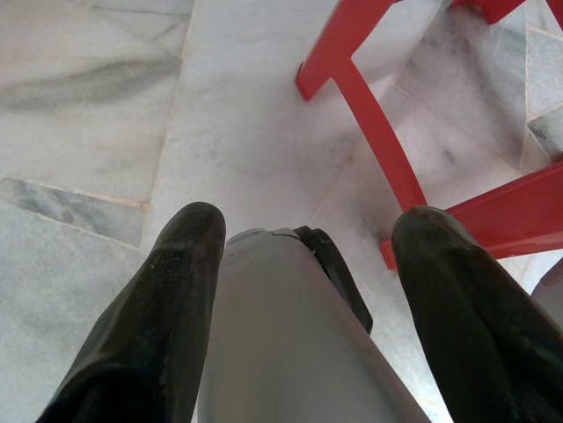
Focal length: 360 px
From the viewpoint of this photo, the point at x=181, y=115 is 50.3 centimeters away.
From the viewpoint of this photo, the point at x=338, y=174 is 51.2 centimeters away.
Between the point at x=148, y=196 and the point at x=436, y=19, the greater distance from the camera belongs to the point at x=436, y=19.
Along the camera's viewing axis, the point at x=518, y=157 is 55.0 centimeters out.
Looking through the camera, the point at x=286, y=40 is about 53.4 centimeters away.
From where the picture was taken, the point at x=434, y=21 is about 56.1 centimeters away.
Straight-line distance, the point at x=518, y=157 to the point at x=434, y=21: 24.8 centimeters.
